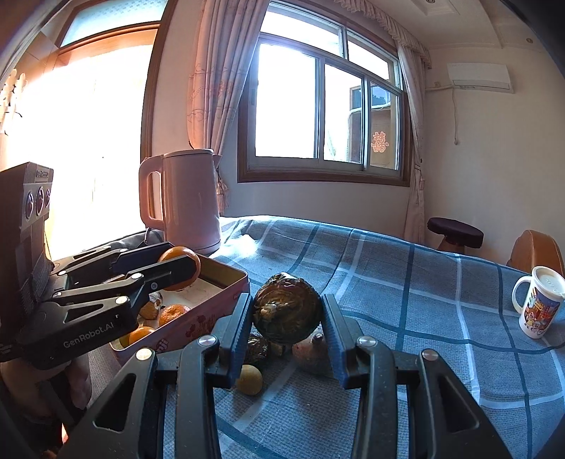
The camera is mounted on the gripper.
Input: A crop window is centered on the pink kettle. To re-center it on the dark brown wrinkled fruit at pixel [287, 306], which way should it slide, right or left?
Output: right
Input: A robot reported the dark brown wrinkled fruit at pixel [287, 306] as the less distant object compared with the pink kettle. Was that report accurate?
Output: yes
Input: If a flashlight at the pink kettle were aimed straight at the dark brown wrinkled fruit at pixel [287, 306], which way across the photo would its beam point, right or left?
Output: right
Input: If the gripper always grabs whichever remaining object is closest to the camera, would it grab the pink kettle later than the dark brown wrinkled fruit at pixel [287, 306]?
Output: yes
